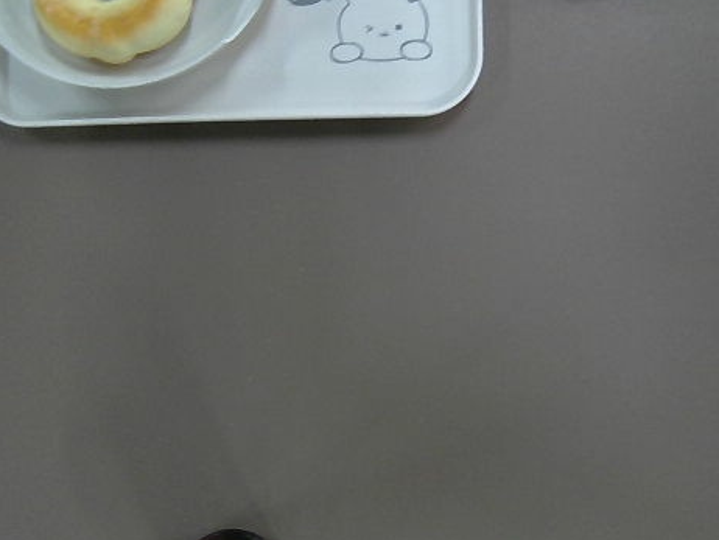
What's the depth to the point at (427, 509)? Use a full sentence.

The range from the camera to the point at (427, 509) is 40.9cm.

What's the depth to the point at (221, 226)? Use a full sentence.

The range from the camera to the point at (221, 226) is 43.3cm.

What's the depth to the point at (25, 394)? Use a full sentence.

The range from the camera to the point at (25, 394) is 44.6cm.

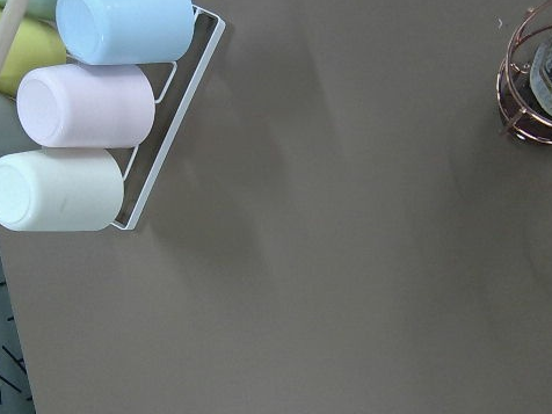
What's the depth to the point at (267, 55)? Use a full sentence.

The range from the camera to the point at (267, 55) is 51.7cm.

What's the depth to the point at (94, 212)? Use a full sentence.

The range from the camera to the point at (94, 212) is 44.0cm.

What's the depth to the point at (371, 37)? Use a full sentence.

The range from the camera to the point at (371, 37) is 48.9cm.

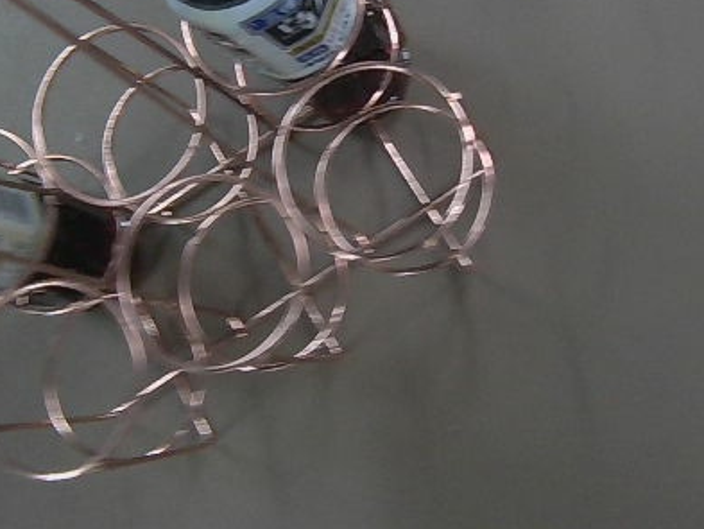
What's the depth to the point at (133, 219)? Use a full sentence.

The range from the camera to the point at (133, 219) is 48.0cm.

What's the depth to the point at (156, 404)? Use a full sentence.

The range from the camera to the point at (156, 404) is 47.8cm.

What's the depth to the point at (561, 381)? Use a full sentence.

The range from the camera to the point at (561, 381) is 42.4cm.

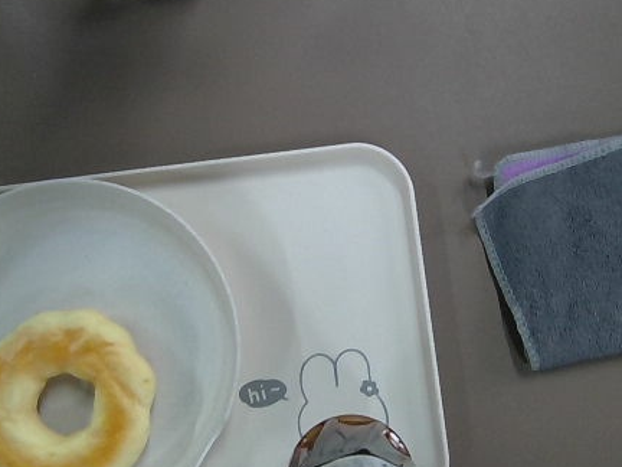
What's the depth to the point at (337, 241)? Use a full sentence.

The range from the camera to the point at (337, 241) is 40.8cm.

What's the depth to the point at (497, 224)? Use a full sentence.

The range from the camera to the point at (497, 224) is 39.7cm.

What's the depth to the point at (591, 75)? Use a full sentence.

The range from the camera to the point at (591, 75) is 41.4cm.

